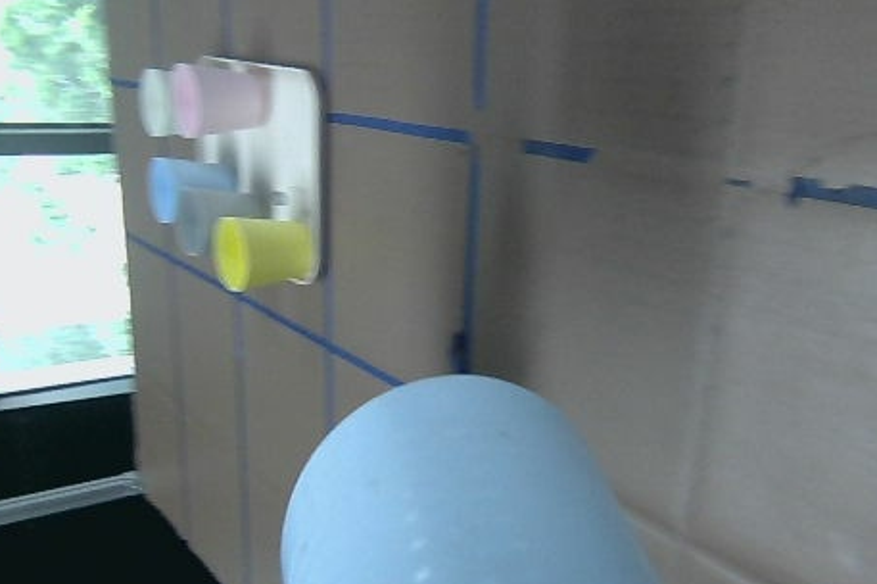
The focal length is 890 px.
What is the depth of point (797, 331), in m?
0.509
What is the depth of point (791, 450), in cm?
52.5
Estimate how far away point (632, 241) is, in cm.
59.5
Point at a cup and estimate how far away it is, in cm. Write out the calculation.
Position in the image: (217, 98)
Endpoints: (171, 102), (267, 92)
Size in the image = sqrt((267 - 171)^2 + (102 - 92)^2) = 97 px
Physical size: about 9.7 cm
Distance = focal length * physical size / size in the image = 890 * 9.7 / 97 = 89.0 cm
